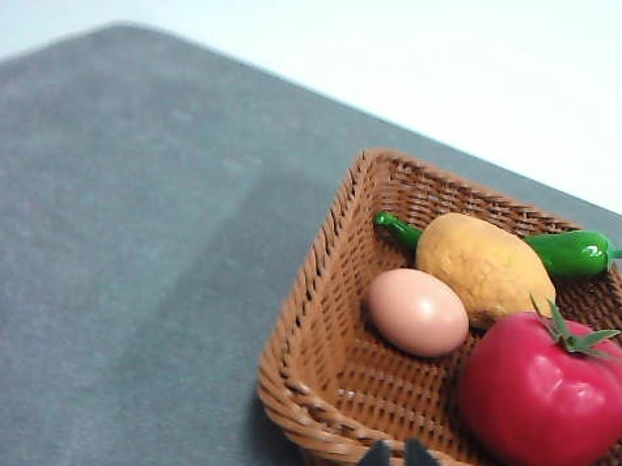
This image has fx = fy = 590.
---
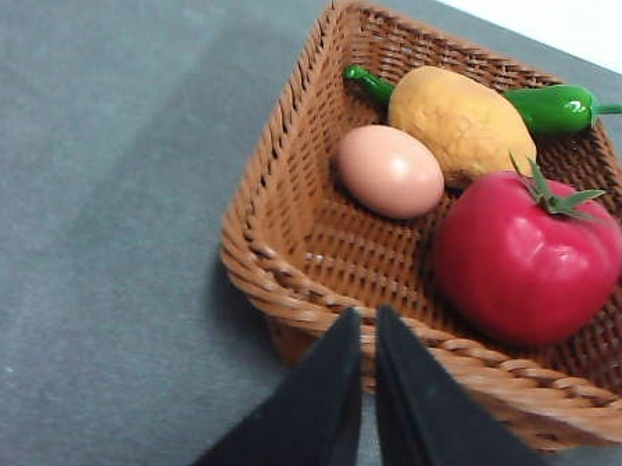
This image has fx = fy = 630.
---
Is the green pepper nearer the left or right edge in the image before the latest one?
Right

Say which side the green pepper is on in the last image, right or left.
Right

